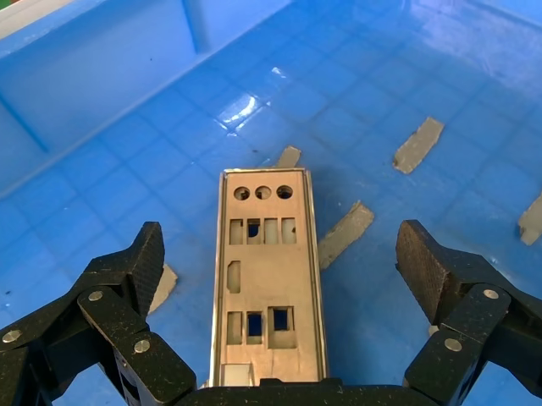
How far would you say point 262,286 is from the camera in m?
0.161

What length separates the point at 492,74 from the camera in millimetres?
250

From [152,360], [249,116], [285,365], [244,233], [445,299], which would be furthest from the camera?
[249,116]

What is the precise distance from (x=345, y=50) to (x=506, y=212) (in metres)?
0.152

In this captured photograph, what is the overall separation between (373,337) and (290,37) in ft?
0.711

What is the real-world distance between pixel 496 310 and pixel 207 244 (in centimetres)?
13.2

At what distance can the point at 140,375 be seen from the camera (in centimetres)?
7.5

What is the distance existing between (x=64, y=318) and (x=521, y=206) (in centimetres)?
21.7

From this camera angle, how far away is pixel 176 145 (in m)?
0.226

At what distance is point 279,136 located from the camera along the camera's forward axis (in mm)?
228

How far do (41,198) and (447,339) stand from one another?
0.708 ft

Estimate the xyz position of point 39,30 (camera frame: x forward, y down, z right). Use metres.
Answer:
(0.176, -0.086, -0.114)

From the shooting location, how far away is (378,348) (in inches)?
6.53

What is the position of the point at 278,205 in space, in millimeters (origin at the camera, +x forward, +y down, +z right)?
(182, 1, 3)

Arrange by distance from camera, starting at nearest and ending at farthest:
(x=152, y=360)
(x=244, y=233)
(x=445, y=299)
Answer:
1. (x=152, y=360)
2. (x=445, y=299)
3. (x=244, y=233)

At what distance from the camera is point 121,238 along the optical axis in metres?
0.194

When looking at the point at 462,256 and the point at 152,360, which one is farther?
the point at 462,256

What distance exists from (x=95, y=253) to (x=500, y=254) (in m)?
0.207

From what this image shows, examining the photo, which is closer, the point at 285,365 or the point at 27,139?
the point at 285,365

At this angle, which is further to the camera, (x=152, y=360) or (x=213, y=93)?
(x=213, y=93)

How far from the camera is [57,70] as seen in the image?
0.191m

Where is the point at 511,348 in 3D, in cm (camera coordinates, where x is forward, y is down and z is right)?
(10.1, 3.9, 6.5)

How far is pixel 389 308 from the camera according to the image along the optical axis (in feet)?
0.573
